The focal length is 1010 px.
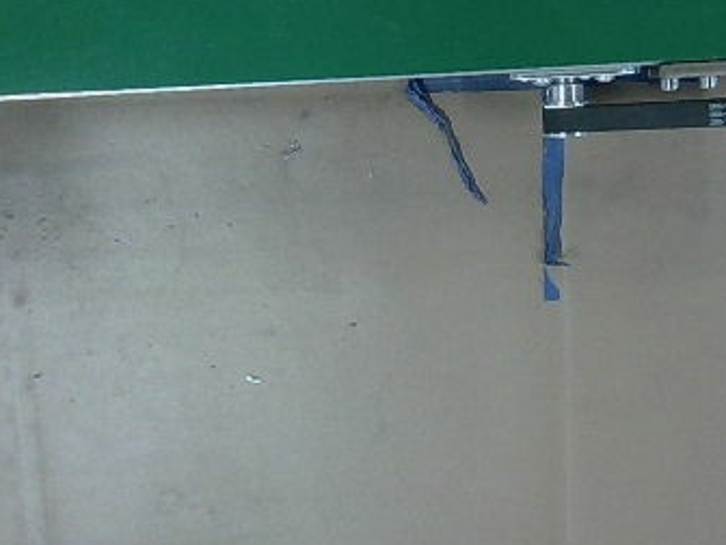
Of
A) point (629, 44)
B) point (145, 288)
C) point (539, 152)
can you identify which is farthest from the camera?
point (145, 288)

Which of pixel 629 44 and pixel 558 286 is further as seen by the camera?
pixel 558 286

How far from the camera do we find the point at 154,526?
1.622ft

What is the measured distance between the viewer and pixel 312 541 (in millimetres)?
488

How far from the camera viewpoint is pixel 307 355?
1.548 feet

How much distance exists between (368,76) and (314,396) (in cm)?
16.6

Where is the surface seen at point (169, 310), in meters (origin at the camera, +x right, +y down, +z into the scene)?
(-0.087, 0.017, 0.474)

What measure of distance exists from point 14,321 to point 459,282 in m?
0.204

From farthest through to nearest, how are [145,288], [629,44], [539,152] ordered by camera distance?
[145,288]
[539,152]
[629,44]

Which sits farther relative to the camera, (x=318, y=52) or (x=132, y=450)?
(x=132, y=450)

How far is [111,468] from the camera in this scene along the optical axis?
0.491 meters

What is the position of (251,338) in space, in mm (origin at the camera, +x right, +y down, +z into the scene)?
(-50, 30, 473)

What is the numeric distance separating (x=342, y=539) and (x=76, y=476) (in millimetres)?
127

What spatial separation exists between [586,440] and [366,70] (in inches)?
8.17

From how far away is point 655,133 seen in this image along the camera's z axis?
0.437 m

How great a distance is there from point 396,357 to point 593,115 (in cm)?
14.8

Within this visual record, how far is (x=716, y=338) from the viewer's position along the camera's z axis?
45.2cm

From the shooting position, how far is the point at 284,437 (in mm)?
480

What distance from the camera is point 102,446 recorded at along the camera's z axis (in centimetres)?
48.9

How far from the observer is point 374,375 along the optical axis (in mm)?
471

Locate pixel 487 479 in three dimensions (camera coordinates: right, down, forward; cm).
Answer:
(5.9, 9.7, 47.5)

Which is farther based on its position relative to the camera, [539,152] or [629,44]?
[539,152]

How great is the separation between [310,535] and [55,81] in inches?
9.36
